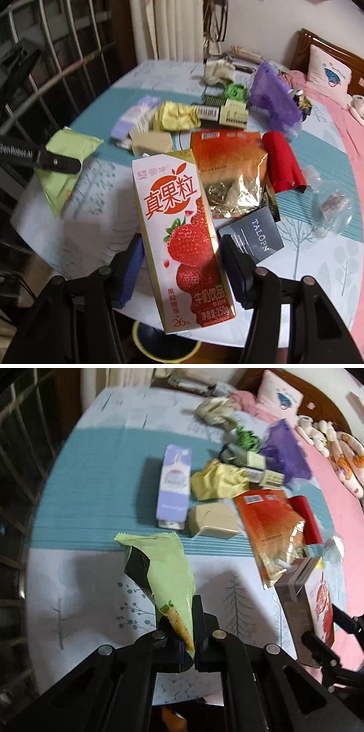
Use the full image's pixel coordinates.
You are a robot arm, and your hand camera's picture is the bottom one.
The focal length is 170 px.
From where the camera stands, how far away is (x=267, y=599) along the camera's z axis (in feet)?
0.671

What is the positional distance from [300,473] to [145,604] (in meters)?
0.355

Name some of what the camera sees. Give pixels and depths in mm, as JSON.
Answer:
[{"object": "green snack wrapper", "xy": [166, 578], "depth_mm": 93}, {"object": "purple carton", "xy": [174, 485], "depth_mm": 168}, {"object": "beige box", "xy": [213, 521], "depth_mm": 183}, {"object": "round table", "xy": [87, 480], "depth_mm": 181}, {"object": "crumpled yellow wrapper", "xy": [219, 483], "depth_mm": 184}]

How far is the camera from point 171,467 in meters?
0.175

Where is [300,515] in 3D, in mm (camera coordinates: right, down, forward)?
(196, -60, 234)

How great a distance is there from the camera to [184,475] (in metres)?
0.177

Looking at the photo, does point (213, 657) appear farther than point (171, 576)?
No

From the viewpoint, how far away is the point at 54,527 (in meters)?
0.155

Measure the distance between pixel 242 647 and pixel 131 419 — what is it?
343 millimetres

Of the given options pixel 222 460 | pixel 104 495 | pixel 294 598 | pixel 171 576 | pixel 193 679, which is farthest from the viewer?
pixel 222 460

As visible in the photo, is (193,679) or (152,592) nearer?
(152,592)

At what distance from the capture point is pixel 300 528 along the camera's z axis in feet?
0.718

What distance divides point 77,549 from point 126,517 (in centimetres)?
6.4

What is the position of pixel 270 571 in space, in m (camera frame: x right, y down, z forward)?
(0.121, 0.029, 0.214)

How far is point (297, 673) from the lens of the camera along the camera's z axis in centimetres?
4.4

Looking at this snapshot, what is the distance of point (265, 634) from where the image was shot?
0.190 metres

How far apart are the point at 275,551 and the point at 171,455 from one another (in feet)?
0.607

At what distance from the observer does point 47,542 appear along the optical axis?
0.488 feet
